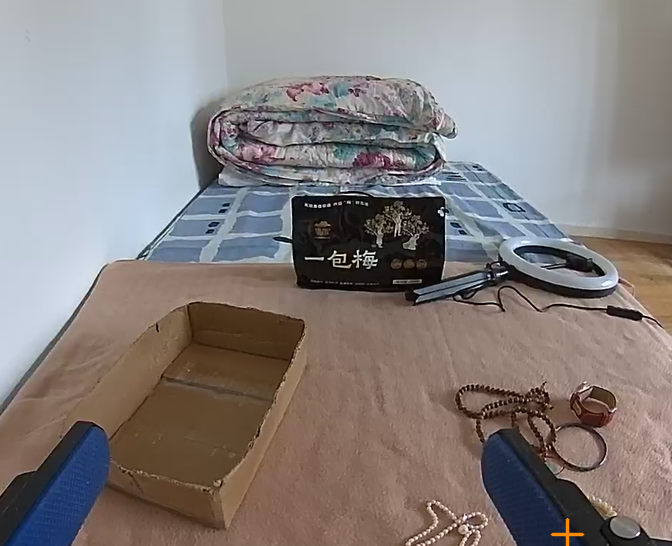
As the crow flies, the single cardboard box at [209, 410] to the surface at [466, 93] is 169cm.
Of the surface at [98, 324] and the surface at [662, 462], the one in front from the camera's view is the surface at [662, 462].
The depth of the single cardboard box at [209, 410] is 46cm.
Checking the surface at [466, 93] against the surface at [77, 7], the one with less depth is the surface at [77, 7].
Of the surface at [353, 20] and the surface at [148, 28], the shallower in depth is the surface at [148, 28].
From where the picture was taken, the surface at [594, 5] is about 151cm away.
